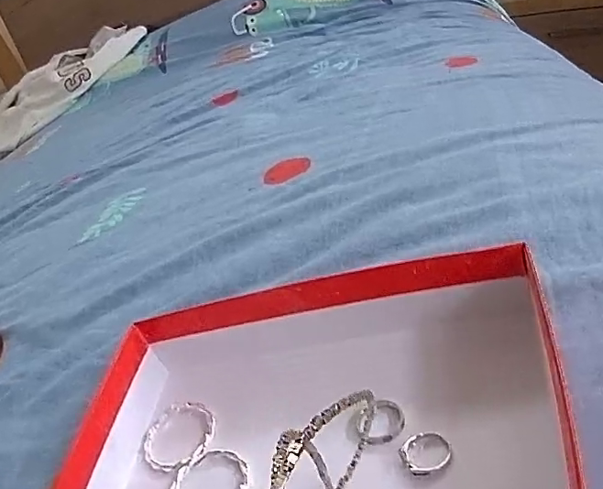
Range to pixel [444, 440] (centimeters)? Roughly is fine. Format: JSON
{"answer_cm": 20}
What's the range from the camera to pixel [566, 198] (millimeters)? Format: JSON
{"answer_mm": 318}
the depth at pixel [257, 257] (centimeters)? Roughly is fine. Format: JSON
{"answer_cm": 38}
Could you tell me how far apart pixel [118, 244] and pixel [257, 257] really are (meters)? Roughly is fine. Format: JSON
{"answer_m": 0.18}
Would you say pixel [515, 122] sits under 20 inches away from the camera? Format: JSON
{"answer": true}
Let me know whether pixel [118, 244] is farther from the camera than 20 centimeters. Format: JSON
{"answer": true}
